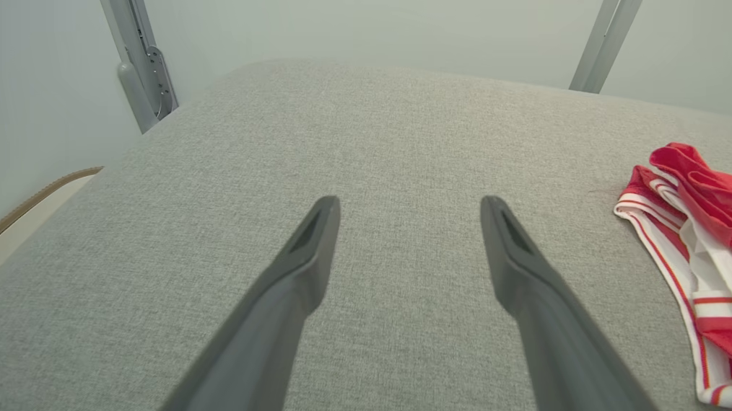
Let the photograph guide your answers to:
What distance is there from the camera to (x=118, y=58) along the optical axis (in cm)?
72.2

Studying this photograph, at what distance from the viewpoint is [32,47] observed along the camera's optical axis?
53.3cm

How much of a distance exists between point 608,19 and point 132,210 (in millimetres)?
840

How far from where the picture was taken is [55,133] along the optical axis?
0.59 metres

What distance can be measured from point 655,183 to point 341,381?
0.860 ft

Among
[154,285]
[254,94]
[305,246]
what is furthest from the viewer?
[254,94]

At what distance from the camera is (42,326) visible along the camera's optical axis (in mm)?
206

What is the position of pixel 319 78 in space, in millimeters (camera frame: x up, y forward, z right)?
(158, 436, -57)

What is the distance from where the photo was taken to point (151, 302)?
0.21 meters

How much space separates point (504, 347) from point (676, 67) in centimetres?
83.7

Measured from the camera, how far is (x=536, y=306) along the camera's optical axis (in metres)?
0.07

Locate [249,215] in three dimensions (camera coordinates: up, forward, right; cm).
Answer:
(-0.6, 25.8, -8.2)

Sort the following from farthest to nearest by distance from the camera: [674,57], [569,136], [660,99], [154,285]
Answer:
[660,99] > [674,57] > [569,136] > [154,285]

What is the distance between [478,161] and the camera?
0.30 meters

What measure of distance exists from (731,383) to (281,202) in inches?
11.85

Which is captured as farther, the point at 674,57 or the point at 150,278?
the point at 674,57

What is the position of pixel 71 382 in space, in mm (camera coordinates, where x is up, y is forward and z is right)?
(-90, 188, -150)

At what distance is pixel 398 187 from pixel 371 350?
0.12 metres

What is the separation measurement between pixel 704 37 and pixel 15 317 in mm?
1058

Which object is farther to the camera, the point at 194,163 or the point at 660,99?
the point at 660,99

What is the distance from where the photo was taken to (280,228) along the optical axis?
24.9 cm

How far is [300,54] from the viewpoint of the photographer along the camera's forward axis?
0.79 meters
